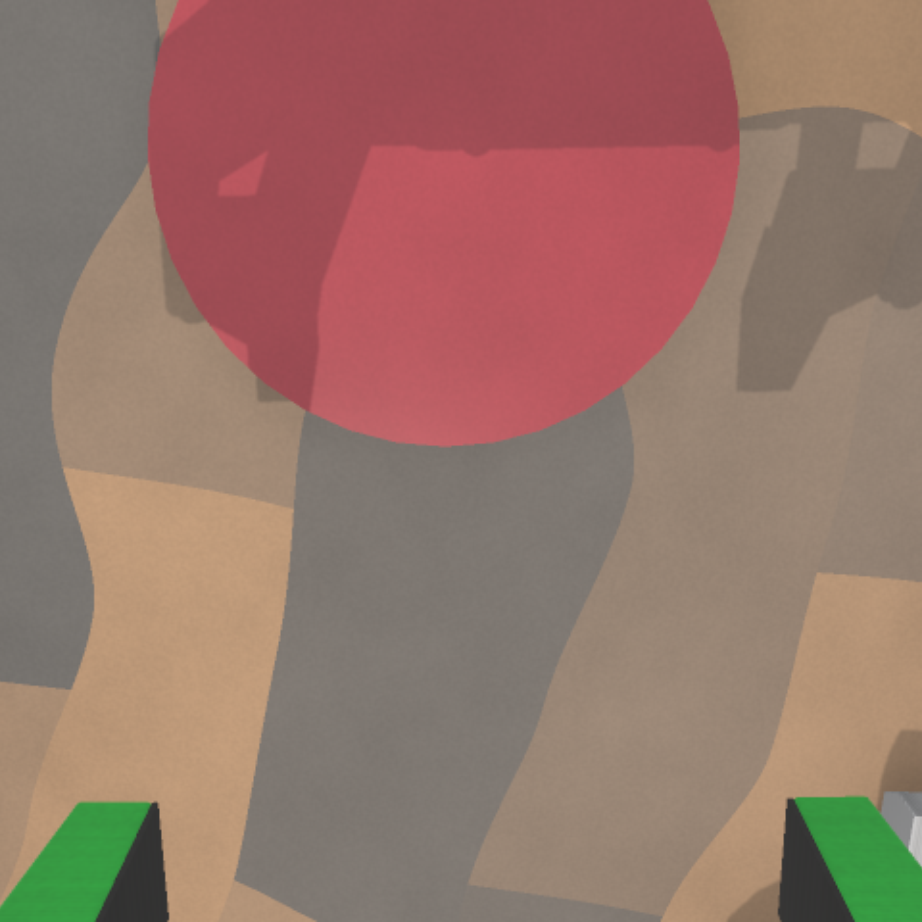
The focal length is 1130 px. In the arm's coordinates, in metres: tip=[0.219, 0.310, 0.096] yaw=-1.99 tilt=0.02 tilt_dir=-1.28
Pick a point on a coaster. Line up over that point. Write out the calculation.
Coaster: at (444, 198)
Spot straight below the gripper: (462, 592)
Gap right in the image ≈ -0.002 m
Gap up in the image ≈ 0.068 m
Image right, in the arm's axes = (cos(yaw), sin(yaw)) = (cos(-1.99), sin(-1.99)) = (-0.407, -0.913)
Image up, in the arm's axes = (-sin(yaw), cos(yaw)) = (0.913, -0.407)
Move = gap right × image right + gap up × image up = -0.002 × (-0.407, -0.913) + 0.068 × (0.913, -0.407) = (0.063, -0.026) m
Goal = tip + move = (0.219, 0.310) + (0.063, -0.026) = (0.282, 0.284) m
Length of the move = √(0.063² + (-0.026)²) = 0.068 m
Lined up before moving (within 0.02 m)? 0.068 ≥ 0.02, so no
